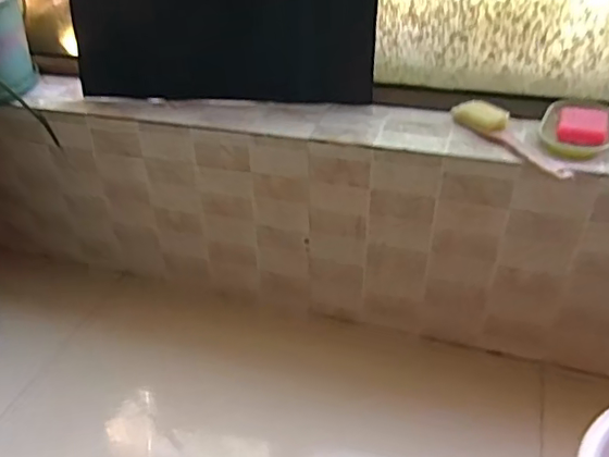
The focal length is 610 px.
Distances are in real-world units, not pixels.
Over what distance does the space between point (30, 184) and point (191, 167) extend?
37.0 cm

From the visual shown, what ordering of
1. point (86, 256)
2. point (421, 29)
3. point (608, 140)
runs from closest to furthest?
1. point (608, 140)
2. point (421, 29)
3. point (86, 256)

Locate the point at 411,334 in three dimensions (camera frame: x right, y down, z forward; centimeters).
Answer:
(18.9, 19.0, 110.5)

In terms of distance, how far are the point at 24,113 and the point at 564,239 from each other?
2.987 feet

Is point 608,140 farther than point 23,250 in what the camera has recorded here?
No

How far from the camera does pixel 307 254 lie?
3.485 ft

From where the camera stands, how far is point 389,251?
1.01 meters

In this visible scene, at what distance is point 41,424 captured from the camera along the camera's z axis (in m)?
1.02

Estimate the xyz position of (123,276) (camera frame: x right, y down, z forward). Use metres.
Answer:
(-0.345, 0.092, 1.141)

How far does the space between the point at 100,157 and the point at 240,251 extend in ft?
0.99

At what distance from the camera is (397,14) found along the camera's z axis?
98.5 cm

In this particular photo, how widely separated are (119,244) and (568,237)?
31.52 inches

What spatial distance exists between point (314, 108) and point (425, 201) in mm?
248

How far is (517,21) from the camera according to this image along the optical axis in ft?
3.09

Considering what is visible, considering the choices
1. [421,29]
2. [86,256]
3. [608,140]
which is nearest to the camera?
[608,140]

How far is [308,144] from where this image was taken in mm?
936

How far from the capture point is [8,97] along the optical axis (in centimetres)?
103.6

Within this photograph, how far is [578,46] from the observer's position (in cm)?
93.5

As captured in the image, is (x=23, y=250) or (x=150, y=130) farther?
(x=23, y=250)

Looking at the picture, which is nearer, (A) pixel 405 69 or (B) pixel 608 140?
(B) pixel 608 140

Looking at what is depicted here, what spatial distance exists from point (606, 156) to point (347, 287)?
436 millimetres

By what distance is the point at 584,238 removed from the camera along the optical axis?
35.16 inches

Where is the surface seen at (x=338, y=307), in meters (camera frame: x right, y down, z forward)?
(0.060, 0.143, 1.107)
